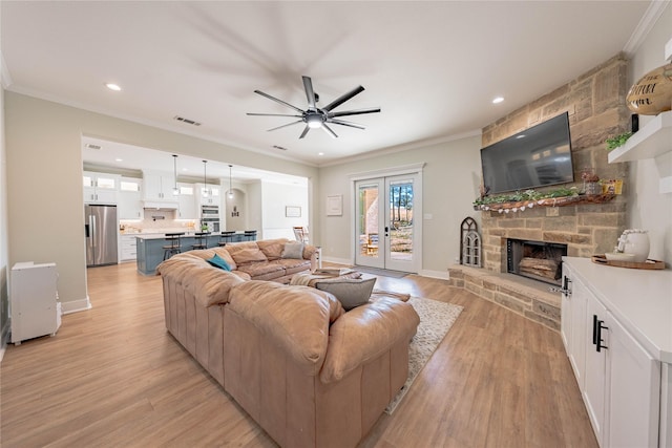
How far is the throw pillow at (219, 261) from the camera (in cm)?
351.9
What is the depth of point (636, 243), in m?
1.82
